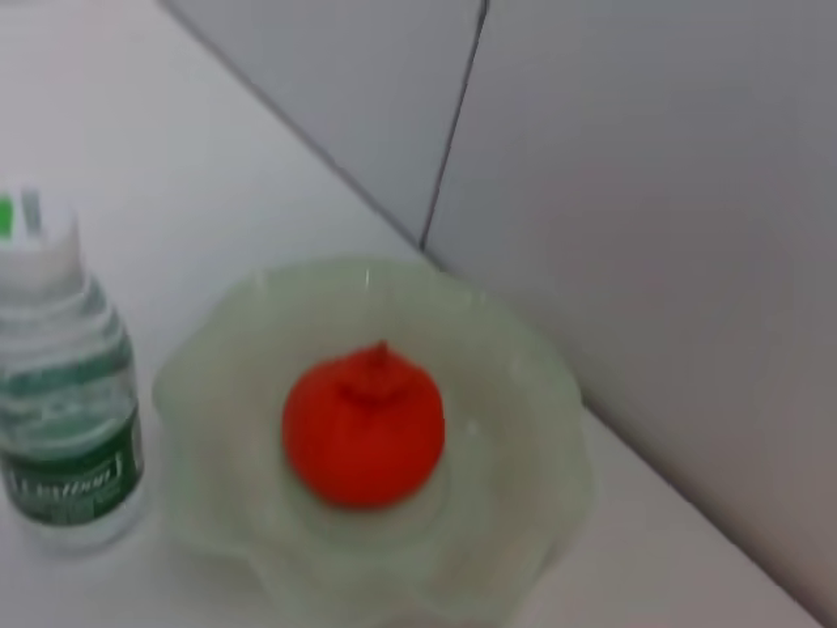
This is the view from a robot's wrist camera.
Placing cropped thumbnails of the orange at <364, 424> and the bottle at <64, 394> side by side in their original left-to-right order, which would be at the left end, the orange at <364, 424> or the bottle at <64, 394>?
the bottle
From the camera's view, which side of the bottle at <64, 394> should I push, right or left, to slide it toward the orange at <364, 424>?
left
